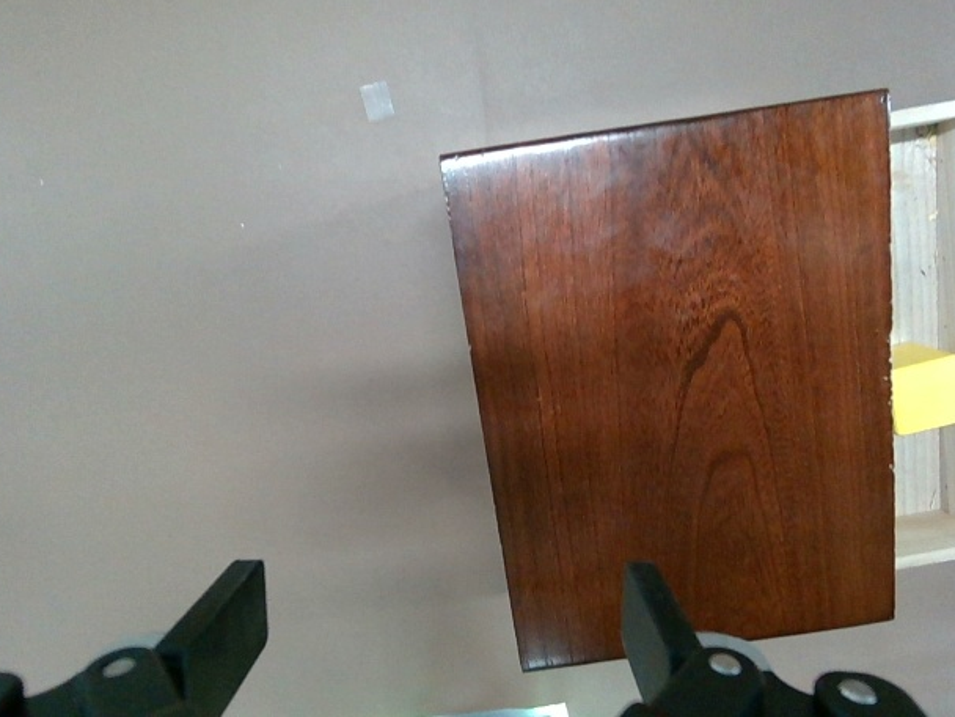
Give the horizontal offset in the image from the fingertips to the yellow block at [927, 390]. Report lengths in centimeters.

32.4 cm to the right

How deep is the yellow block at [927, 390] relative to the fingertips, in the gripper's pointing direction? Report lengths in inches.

10.4 in

